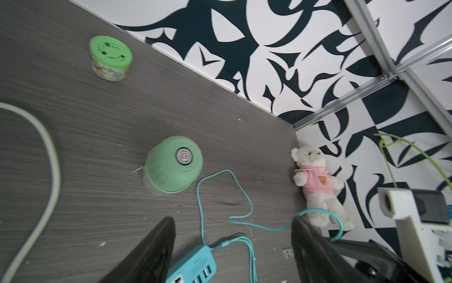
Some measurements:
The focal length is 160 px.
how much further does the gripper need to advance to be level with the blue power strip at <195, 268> 0.089 meters
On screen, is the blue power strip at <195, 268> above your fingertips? no
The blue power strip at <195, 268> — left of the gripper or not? yes
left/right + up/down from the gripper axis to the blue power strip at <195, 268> 0.062 meters to the left, 0.235 meters down
